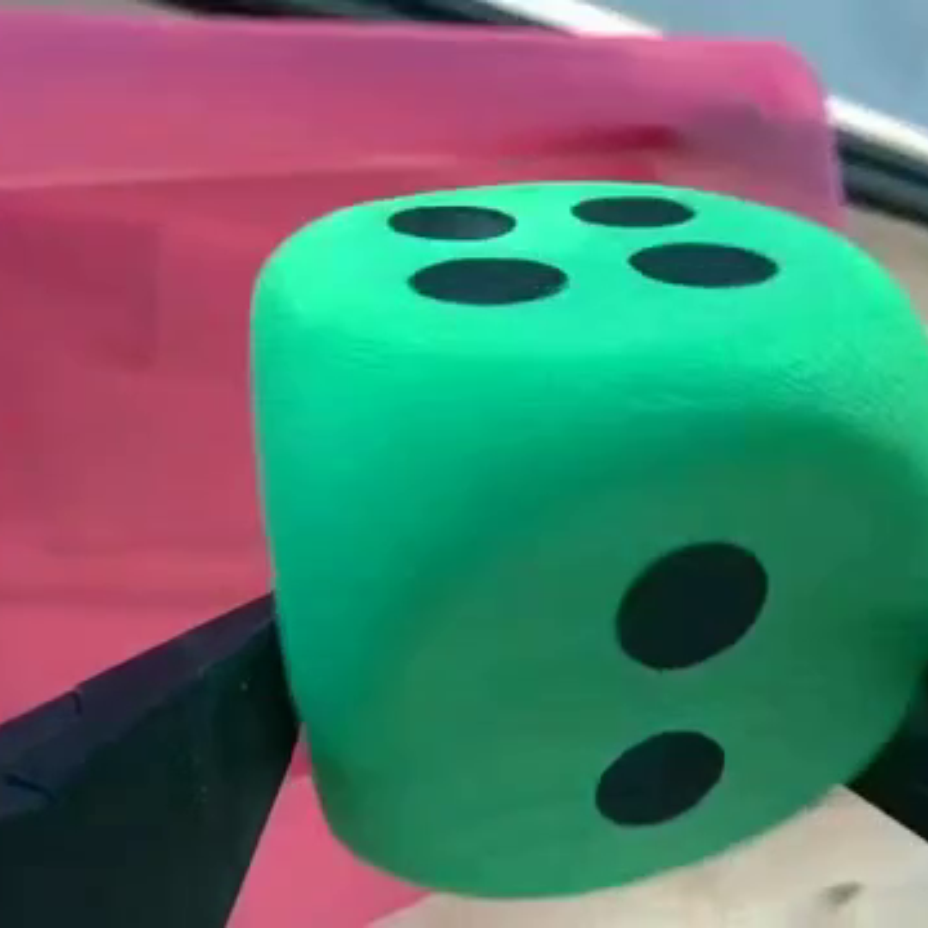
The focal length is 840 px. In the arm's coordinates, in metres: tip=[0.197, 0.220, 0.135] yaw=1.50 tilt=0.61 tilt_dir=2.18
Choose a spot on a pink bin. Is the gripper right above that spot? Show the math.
Pink bin: pixel (14, 181)
Spot straight below the gripper: (622, 617)
Error right in the image ≈ -0.081 m
Error up in the image ≈ 0.092 m
Image right, in the arm's axes = (cos(yaw), sin(yaw)) = (cos(1.50), sin(1.50)) = (0.071, 0.997)
Image up, in the arm's axes = (-sin(yaw), cos(yaw)) = (-0.997, 0.071)
Move = error right × image right + error up × image up = -0.081 × (0.071, 0.997) + 0.092 × (-0.997, 0.071) = (-0.097, -0.074) m
Goal = tip + move = (0.197, 0.220) + (-0.097, -0.074) = (0.100, 0.146) m
Length of the move = √((-0.097)² + (-0.074)²) = 0.122 m
Lined up (within 0.02 m)? 0.122 ≥ 0.02, so no
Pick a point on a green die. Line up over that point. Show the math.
Green die: pixel (617, 503)
Spot straight below the gripper: (622, 617)
Error right in the image ≈ -0.021 m
Error up in the image ≈ 0.015 m
Image right, in the arm's axes = (cos(yaw), sin(yaw)) = (cos(1.50), sin(1.50)) = (0.071, 0.997)
Image up, in the arm's axes = (-sin(yaw), cos(yaw)) = (-0.997, 0.071)
Move = error right × image right + error up × image up = -0.021 × (0.071, 0.997) + 0.015 × (-0.997, 0.071) = (-0.016, -0.020) m
Goal = tip + move = (0.197, 0.220) + (-0.016, -0.020) = (0.181, 0.200) m
Length of the move = √((-0.016)² + (-0.020)²) = 0.026 m
Lined up already (within 0.02 m)? 0.026 ≥ 0.02, so no
